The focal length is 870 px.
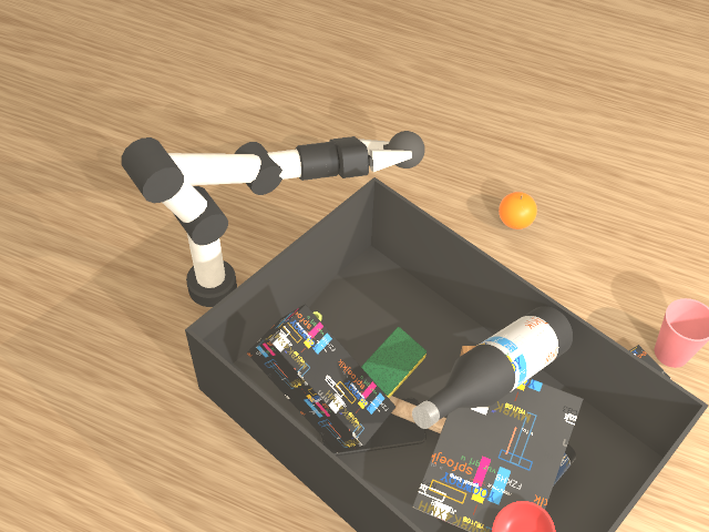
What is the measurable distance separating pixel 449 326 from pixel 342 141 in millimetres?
363

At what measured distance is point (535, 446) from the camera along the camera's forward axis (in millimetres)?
1174

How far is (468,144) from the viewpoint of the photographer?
5.557ft

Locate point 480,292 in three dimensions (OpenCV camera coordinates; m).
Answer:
(0.199, 0.041, 1.382)

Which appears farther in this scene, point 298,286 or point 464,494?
point 298,286

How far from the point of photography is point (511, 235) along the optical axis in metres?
1.56

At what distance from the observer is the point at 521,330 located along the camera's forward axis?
120.3cm

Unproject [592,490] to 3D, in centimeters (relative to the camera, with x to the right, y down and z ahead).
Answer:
(34.6, 32.6, 127.2)

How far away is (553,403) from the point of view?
1188mm

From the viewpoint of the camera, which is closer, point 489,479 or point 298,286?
point 489,479

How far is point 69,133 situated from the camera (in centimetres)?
168.7

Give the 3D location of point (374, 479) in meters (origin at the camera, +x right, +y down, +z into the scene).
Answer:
(0.030, 0.311, 1.275)

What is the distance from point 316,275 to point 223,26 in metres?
0.74

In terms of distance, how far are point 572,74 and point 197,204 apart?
0.93 meters

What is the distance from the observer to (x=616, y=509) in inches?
49.45

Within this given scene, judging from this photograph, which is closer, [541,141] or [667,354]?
[667,354]

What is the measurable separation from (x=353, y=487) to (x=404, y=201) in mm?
469

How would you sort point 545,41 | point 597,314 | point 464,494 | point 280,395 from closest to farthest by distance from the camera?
point 464,494 < point 280,395 < point 597,314 < point 545,41

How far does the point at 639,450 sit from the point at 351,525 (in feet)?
1.47

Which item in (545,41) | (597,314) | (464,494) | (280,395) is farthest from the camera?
(545,41)

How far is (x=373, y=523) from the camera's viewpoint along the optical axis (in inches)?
45.46

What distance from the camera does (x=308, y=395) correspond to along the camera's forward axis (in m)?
1.22

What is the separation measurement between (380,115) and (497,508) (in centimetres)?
85.9
